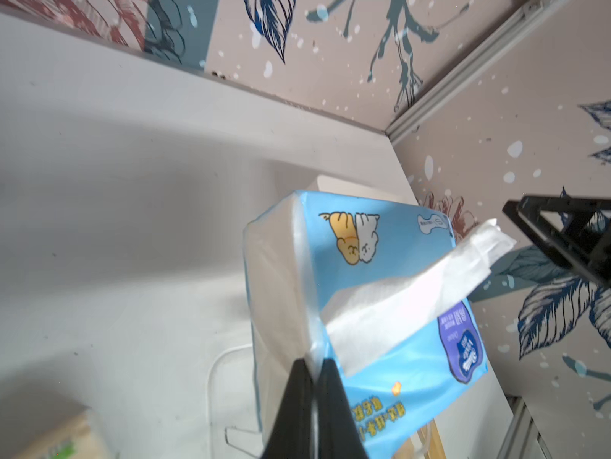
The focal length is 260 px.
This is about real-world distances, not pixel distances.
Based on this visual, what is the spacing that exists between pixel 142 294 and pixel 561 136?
78.2 centimetres

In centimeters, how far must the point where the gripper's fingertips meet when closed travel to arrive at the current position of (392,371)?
3.7

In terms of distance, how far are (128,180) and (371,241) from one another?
0.941 ft

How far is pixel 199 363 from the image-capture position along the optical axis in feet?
0.851

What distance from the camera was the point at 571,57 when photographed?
491 mm

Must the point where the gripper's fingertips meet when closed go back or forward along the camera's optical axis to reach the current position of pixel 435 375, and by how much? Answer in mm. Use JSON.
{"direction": "forward", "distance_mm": 23}

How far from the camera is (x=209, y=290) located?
0.291 metres

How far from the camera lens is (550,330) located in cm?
55.1

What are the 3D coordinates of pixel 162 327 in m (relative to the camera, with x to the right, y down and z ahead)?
(-0.136, 0.087, 0.254)

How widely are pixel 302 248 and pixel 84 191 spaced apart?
276mm

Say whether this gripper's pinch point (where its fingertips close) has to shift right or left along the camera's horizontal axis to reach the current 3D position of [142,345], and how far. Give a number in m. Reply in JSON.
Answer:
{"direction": "left", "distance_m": 0.151}

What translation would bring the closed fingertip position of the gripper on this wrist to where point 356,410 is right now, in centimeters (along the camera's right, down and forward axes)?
(1.4, 1.4, -0.1)

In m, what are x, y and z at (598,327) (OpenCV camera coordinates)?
(0.594, 0.185, 0.493)

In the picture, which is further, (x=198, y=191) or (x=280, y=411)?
(x=198, y=191)

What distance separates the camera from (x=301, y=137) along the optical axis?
1.644 ft

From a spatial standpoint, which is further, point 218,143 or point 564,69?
point 564,69

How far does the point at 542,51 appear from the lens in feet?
1.726

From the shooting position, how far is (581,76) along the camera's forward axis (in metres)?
0.482

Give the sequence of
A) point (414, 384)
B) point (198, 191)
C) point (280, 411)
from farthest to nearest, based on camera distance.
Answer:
point (198, 191), point (414, 384), point (280, 411)

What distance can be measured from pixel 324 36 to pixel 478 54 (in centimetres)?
40.6

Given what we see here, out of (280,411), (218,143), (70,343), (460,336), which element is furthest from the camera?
(218,143)

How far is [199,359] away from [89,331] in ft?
0.304

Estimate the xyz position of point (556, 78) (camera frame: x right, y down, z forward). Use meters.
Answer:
(0.533, -0.299, 0.512)

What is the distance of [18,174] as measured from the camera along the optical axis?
0.239 m

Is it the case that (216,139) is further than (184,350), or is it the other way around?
(216,139)

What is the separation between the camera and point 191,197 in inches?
12.73

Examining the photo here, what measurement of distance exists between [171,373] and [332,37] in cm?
56.4
